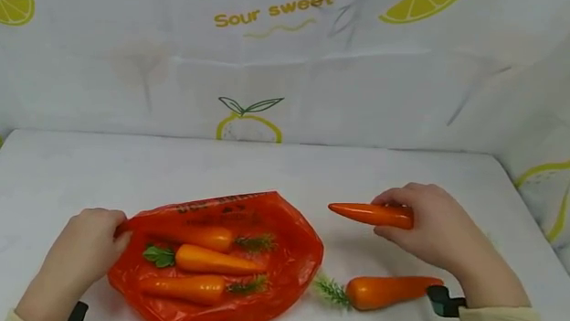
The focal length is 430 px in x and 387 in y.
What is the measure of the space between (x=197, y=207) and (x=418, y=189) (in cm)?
30.4

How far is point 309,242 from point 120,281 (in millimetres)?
277

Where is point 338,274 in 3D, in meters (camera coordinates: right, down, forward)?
(0.074, 0.192, 0.742)

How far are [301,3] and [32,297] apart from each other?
54.4 cm

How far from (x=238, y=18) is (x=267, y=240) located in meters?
0.388

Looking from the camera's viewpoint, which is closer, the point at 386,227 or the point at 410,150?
the point at 386,227

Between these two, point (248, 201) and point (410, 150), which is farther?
point (410, 150)

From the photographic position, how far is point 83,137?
0.842 metres

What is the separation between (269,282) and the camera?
66.4 cm

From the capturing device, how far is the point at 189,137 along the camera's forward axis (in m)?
0.873

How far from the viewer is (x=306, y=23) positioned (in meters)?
0.633

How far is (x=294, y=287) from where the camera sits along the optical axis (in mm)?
651

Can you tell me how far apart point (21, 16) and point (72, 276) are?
43.6cm

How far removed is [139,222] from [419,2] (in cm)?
53.5

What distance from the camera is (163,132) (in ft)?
2.828

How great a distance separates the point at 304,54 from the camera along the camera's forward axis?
69.2cm

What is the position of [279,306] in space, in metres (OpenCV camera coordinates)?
(-0.014, 0.221, 0.651)

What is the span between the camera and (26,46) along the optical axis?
2.060 ft

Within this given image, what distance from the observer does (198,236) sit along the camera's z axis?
2.324ft

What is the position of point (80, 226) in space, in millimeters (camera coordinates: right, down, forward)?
(-265, 100, 536)
